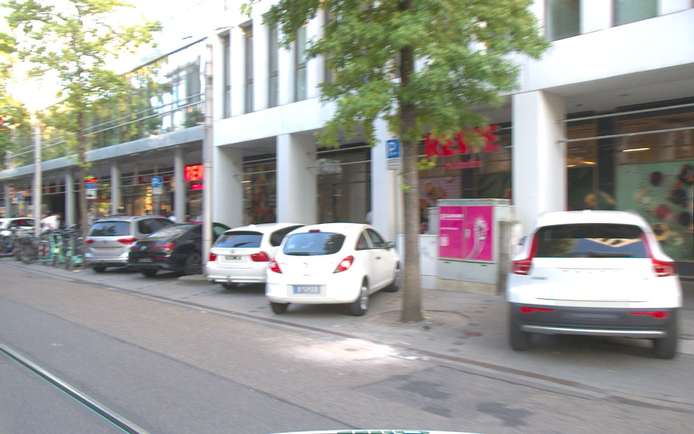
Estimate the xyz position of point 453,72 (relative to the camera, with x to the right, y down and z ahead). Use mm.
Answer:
(1424, -1902, 8278)

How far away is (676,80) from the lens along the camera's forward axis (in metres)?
10.6

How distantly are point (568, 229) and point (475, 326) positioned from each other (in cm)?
244

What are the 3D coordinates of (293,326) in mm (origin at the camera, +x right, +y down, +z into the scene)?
(-914, 1660, 8986)

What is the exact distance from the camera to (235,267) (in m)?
12.5

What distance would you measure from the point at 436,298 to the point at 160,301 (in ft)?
18.1

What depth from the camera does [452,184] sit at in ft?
57.2

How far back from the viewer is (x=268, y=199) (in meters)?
24.2

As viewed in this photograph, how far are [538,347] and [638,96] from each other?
7.69m

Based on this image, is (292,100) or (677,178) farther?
(292,100)

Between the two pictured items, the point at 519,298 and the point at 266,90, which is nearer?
the point at 519,298

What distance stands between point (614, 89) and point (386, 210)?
565cm

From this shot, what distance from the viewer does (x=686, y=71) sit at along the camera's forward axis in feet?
32.5

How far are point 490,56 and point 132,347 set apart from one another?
574 cm

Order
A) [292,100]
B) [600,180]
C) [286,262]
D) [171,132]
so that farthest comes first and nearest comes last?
[171,132] → [292,100] → [600,180] → [286,262]

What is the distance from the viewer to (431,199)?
18.0 meters

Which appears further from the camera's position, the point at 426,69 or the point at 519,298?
the point at 426,69

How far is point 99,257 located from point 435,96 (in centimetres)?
1263

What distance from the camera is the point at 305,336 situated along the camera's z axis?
8.17 m

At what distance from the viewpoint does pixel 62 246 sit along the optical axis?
771 inches

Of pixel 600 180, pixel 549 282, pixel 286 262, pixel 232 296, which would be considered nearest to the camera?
pixel 549 282

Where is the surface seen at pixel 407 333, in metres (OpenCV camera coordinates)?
(0.78, 1.63, 8.31)

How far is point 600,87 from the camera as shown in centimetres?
1118
